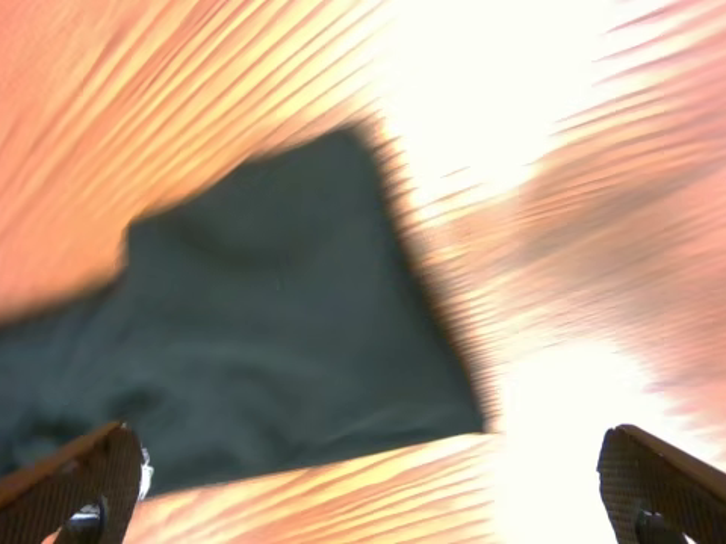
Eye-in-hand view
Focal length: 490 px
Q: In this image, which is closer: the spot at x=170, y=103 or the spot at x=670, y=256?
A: the spot at x=670, y=256
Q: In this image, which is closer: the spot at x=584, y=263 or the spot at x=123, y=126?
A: the spot at x=584, y=263
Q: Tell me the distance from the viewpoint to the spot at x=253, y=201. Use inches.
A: around 10.7 inches
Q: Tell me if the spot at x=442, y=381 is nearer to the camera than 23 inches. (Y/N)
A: Y
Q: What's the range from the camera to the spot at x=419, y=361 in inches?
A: around 10.3 inches
